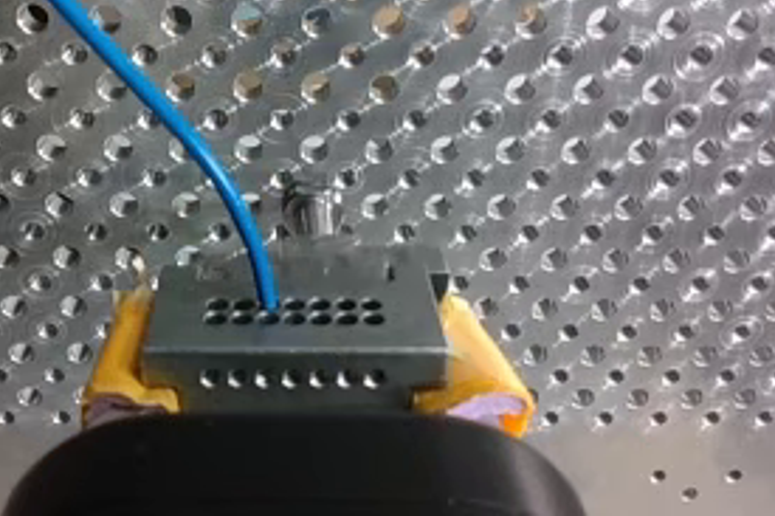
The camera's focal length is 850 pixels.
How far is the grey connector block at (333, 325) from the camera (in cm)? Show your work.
Physical size ≈ 4.0 cm
Opposite edges: (147, 325), (441, 325)
Size in pixels = 441 - 147 = 294 px
Distance = focal length · physical size / size in pixels = 850 · 4.0 / 294 = 11.6 cm
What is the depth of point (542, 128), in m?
0.26
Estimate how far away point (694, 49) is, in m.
0.25
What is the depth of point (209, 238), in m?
0.28
